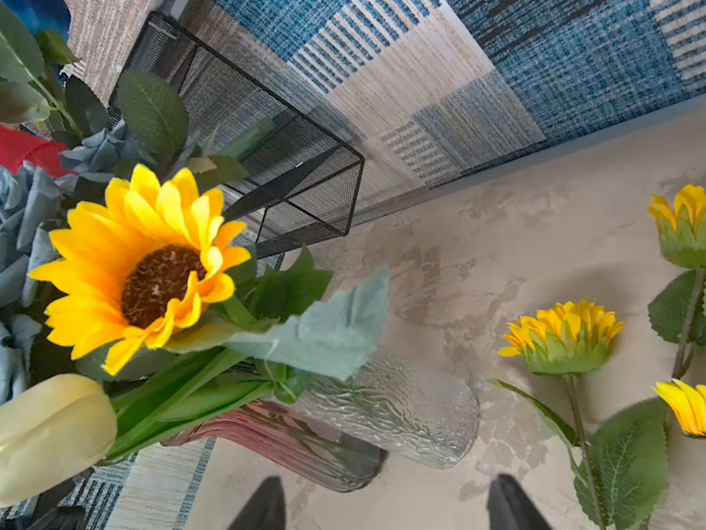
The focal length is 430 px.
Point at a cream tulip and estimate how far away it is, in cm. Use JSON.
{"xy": [43, 436], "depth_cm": 13.6}
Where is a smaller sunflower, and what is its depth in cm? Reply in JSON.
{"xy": [698, 213], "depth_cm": 28.0}
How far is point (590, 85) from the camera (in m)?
0.436
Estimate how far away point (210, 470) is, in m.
0.757
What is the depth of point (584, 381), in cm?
35.0
